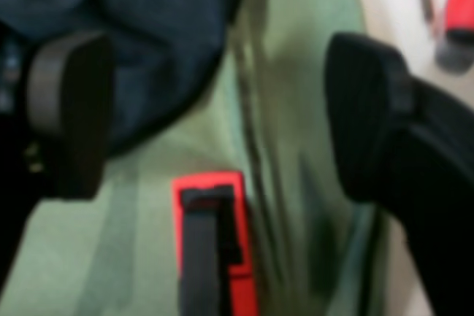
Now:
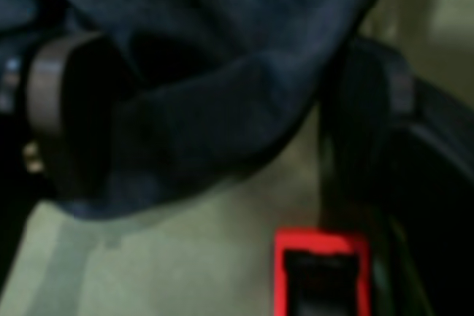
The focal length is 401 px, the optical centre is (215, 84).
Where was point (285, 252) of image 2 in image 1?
[181, 191]
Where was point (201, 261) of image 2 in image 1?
[120, 216]
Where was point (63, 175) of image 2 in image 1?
on the gripper
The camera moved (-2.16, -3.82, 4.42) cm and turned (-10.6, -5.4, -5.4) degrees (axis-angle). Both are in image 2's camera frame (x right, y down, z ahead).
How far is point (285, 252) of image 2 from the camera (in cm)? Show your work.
Same point in image 1: (181, 191)
Lens distortion: small
Without the rotation = (181, 191) rotated by (10.6, 5.4, 5.4) degrees = (213, 112)
Parallax in y = 112 - 252 = -140 px
Pixels from centre = 112 - 84 = 28 px
Depth = (focal length × move down - pixels from centre × move ahead) / parallax = (401 × (-3.82) - 28 × 4.42) / (-140) = (-1531.82 - 123.76) / (-140) = -1655.58 / (-140) = 11.8 cm
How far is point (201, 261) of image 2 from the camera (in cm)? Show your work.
Same point in image 1: (120, 216)
Lens distortion: small
Without the rotation = (120, 216) rotated by (10.6, 5.4, 5.4) degrees = (154, 129)
Parallax in y = 129 - 261 = -132 px
Pixels from centre = 129 - 84 = 45 px
Depth = (focal length × move down - pixels from centre × move ahead) / parallax = (401 × (-3.82) - 45 × 4.42) / (-132) = (-1531.82 - 198.9) / (-132) = -1730.72 / (-132) = 13.1 cm
